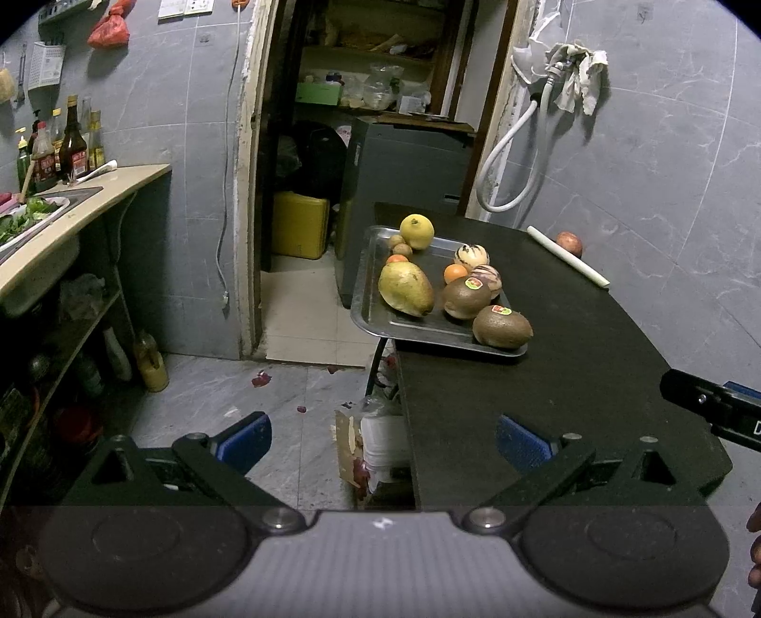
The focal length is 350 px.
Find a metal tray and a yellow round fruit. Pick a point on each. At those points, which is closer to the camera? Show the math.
Metal tray: pixel (374, 316), depth ≈ 40.5 cm
Yellow round fruit: pixel (416, 228), depth ≈ 53.3 cm
Compare the depths: 40.5 < 53.3
Answer: metal tray
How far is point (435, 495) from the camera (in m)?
0.238
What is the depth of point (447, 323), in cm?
42.3
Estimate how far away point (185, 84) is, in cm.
69.3
